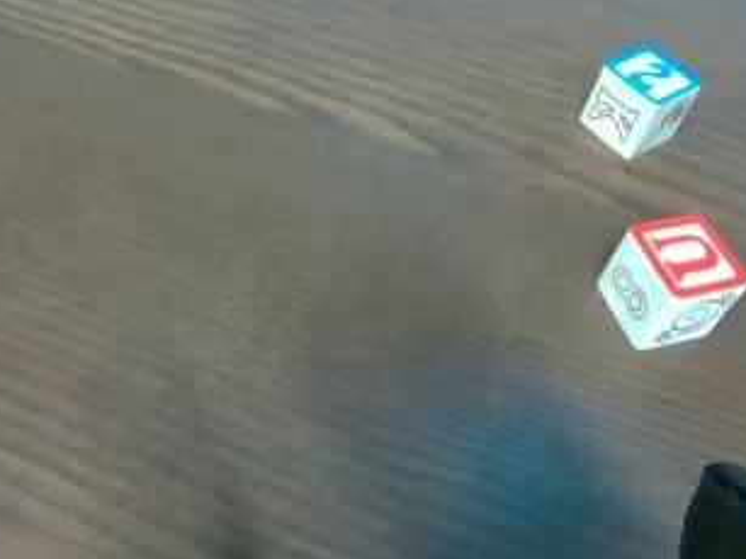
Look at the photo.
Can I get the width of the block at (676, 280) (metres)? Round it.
0.04 m
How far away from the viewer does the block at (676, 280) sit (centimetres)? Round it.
24 cm
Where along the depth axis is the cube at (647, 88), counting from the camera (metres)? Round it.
0.31 m
